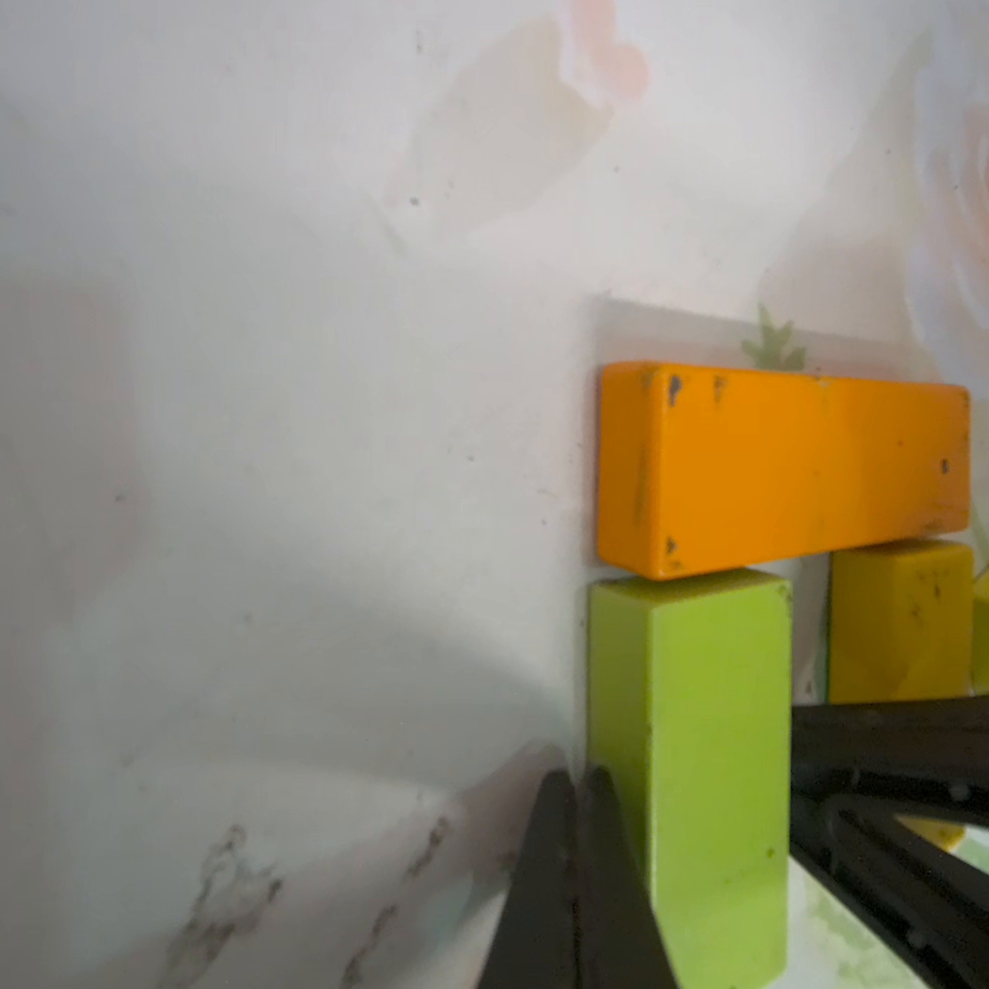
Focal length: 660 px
The flat orange painted block at (781, 469) measures 2.7 cm across.
Along the camera's viewing axis, the yellow painted block at (896, 622) is 12.2 cm out.
The Euclidean distance from the yellow painted block at (896, 622) to the flat orange painted block at (781, 469) measures 4.3 cm.
The flat green painted block at (690, 785) appears at a camera distance of 9.2 cm.
